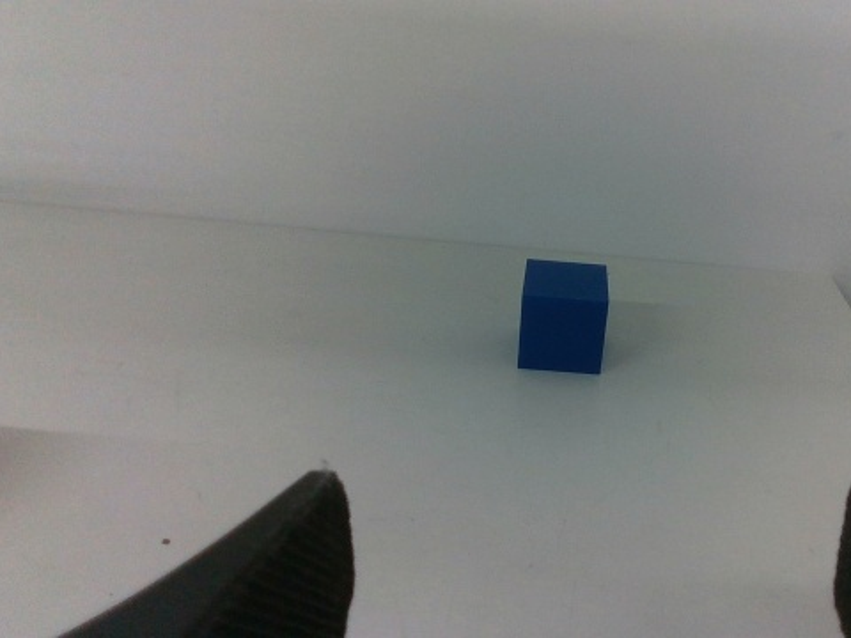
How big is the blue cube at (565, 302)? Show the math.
Physical size ~ 6.8 cm
Endpoints: (560, 371), (568, 263)
Apparent size = sqrt((568 - 560)**2 + (371 - 263)**2) = 108 px
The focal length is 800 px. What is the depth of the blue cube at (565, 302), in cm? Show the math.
Distance from the camera = focal length * physical size / apparent size = 800 * 6.8 / 108 = 50.4 cm
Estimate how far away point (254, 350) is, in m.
0.483
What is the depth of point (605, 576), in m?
0.347
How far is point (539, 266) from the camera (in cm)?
50.1
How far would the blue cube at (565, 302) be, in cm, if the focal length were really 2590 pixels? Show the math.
Distance from the camera = focal length * physical size / apparent size = 2590 * 6.8 / 108 = 163.1 cm
